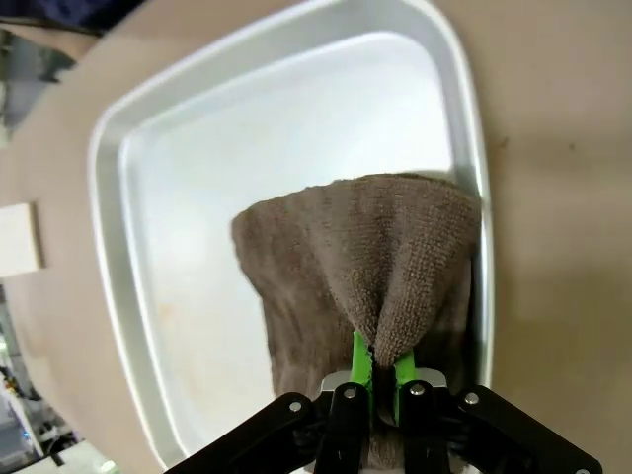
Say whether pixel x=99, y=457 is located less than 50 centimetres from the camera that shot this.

No

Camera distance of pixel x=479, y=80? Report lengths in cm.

13.9 centimetres

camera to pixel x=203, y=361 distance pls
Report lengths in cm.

26.6 centimetres

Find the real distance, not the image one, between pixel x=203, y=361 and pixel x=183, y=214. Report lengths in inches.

4.5 inches

